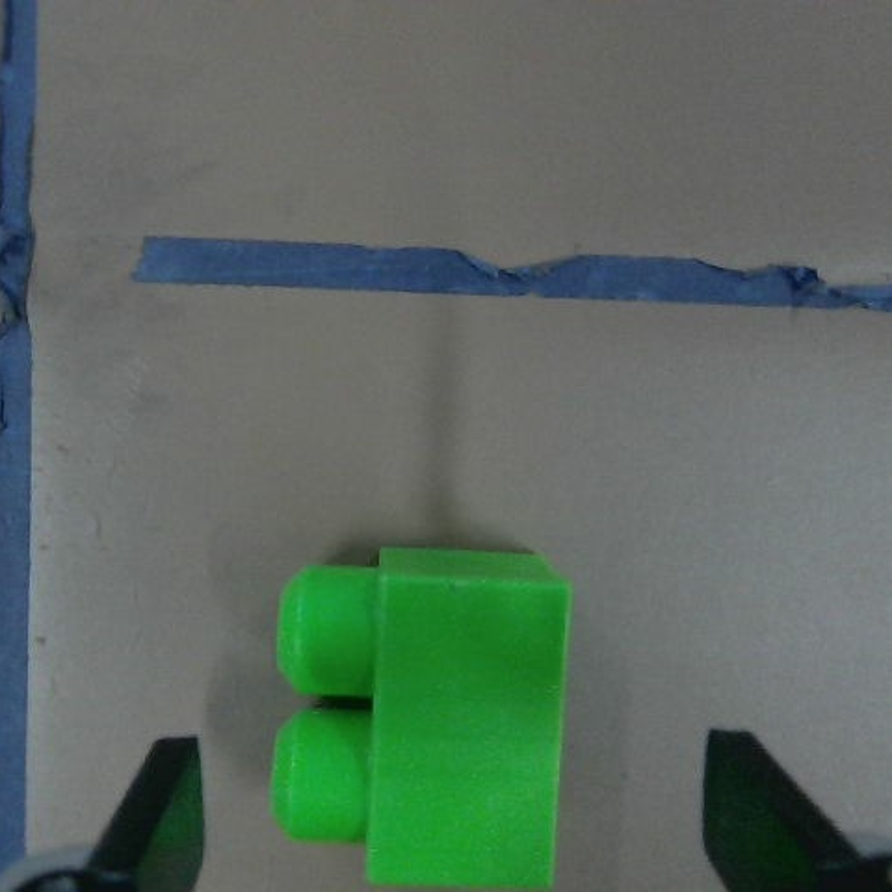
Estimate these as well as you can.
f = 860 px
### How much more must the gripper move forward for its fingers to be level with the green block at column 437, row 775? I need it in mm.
7

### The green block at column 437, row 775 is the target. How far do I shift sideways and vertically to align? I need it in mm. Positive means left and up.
(2, -7)

